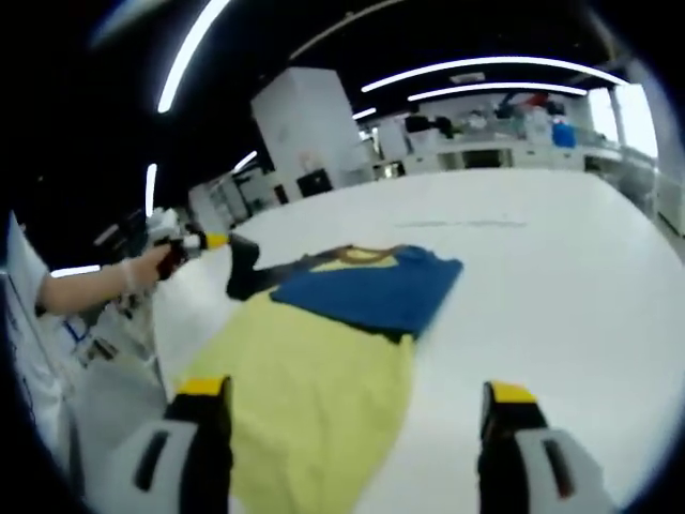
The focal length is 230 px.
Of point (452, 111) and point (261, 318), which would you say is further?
point (452, 111)

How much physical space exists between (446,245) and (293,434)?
1.173 feet

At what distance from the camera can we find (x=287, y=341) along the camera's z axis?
287 mm

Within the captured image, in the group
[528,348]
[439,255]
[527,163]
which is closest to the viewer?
[528,348]

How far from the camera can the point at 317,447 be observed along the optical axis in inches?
5.88

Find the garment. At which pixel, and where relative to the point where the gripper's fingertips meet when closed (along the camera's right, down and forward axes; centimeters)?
[321, 343], offset (-4.8, 2.5, 13.6)

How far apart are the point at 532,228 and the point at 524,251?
0.091 m

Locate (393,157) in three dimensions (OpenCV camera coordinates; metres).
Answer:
(0.467, -1.342, 2.245)

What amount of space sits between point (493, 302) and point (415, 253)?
15.4 centimetres

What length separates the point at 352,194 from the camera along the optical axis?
40.71 inches

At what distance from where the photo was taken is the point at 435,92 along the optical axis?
4.102 metres

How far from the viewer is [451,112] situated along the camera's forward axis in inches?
170.36

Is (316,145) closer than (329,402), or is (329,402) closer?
(329,402)

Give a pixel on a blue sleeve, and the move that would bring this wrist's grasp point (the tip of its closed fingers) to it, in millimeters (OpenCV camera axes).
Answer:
(375, 284), offset (22, -45, 195)

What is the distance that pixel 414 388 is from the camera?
18.0 cm

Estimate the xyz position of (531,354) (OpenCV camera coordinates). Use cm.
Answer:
(16.8, 7.3, 15.2)

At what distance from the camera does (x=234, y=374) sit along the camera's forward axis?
25.9cm

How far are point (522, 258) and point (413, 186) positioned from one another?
0.622 m

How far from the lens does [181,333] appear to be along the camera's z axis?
16.92 inches
